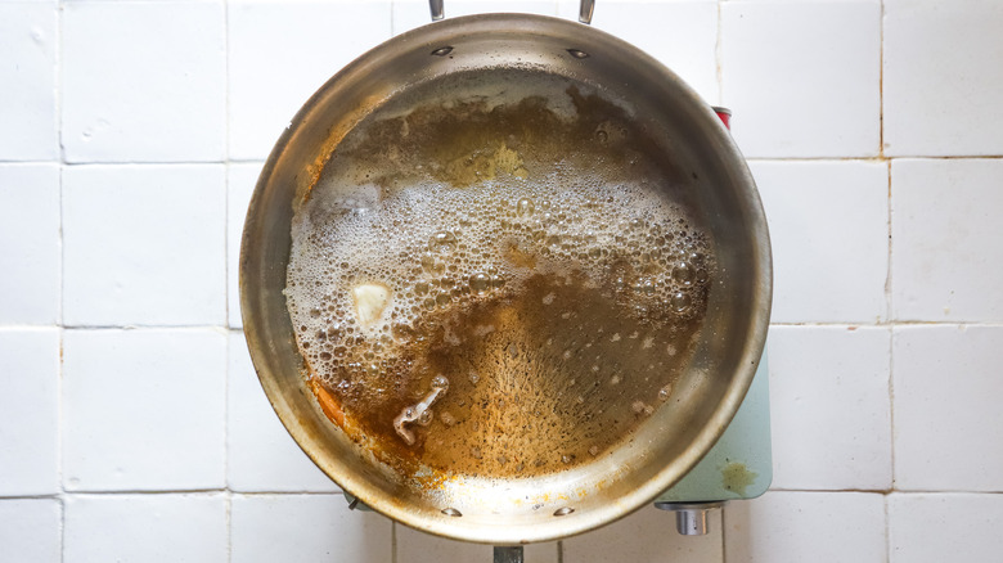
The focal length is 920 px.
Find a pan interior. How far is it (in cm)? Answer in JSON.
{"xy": [504, 280], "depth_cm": 55.2}
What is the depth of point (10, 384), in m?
0.644
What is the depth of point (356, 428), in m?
0.547
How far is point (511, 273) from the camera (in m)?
0.552
